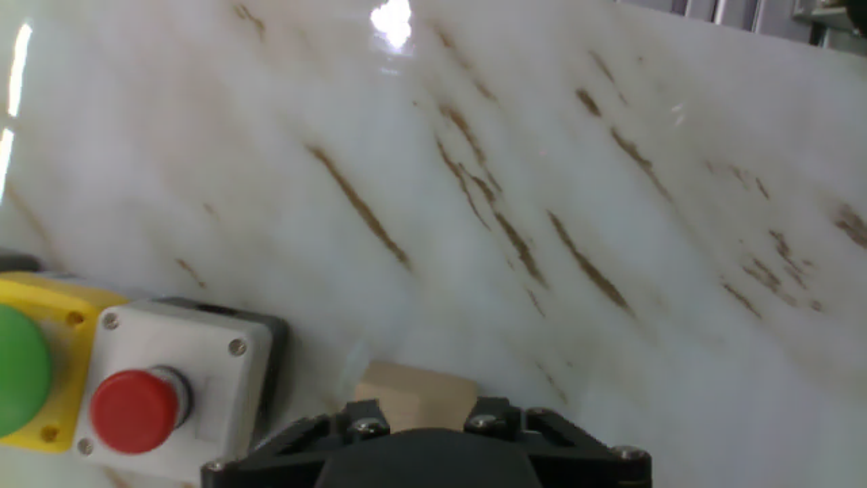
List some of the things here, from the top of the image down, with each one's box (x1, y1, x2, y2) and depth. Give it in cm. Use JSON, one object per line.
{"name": "yellow box with green button", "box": [0, 272, 129, 453], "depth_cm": 27.2}
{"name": "grey box with red button", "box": [75, 298, 290, 483], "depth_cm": 25.9}

